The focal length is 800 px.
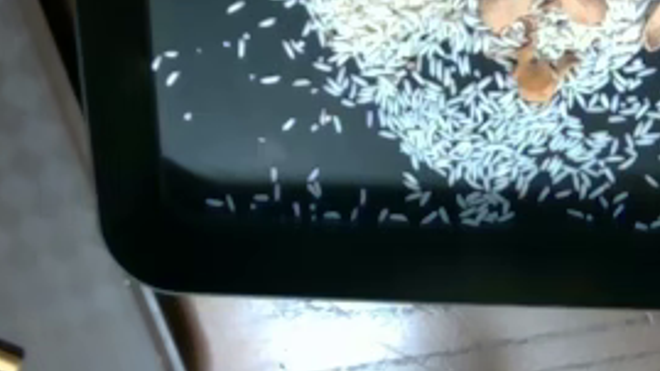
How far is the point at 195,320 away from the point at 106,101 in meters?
0.10

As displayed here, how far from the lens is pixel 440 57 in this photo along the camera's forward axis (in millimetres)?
269

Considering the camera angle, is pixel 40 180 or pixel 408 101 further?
pixel 40 180

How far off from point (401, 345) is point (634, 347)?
0.09 meters

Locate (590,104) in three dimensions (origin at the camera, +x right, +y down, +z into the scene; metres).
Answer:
(0.089, -0.028, 0.271)

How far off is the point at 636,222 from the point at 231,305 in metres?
0.16

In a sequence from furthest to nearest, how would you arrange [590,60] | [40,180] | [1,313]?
[1,313]
[40,180]
[590,60]

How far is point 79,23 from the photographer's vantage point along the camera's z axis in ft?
0.81

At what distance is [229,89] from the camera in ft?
0.92

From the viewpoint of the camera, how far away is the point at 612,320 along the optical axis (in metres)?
0.30

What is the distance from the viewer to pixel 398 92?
10.82 inches

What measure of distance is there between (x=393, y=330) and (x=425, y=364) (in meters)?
0.02

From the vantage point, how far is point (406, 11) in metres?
0.26

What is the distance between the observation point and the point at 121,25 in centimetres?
26.5

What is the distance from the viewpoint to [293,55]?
27.4 cm

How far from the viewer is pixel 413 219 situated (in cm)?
29.3

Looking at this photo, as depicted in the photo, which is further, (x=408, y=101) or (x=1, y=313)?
(x=1, y=313)

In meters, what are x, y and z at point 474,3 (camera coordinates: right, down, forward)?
(0.048, -0.060, 0.260)

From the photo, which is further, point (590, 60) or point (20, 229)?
point (20, 229)

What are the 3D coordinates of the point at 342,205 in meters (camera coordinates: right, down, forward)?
(0.005, 0.007, 0.294)

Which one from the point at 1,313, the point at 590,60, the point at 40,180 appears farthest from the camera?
the point at 1,313

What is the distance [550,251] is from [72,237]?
180 mm

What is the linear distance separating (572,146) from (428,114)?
52 millimetres
